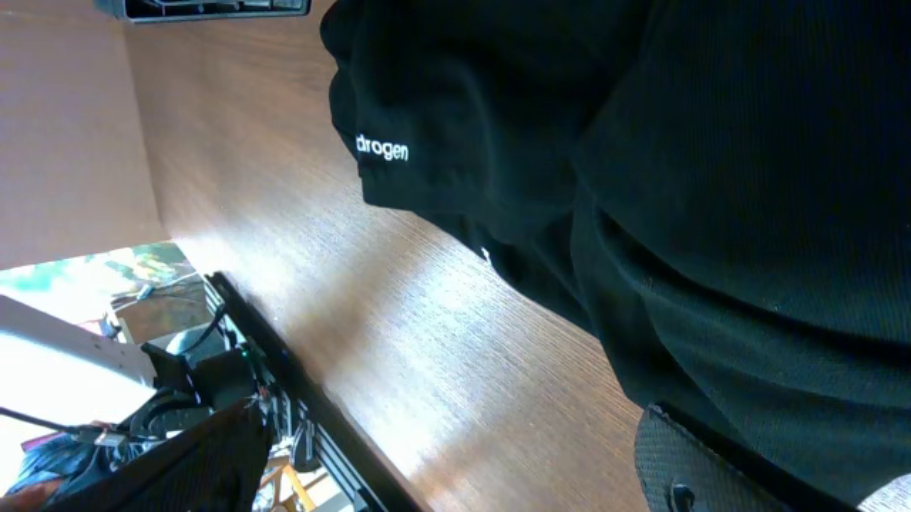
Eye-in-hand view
**Hey, is the hand aimed at the black garment seen at (656, 142) to within about 5 cm? Format: JSON**
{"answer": false}

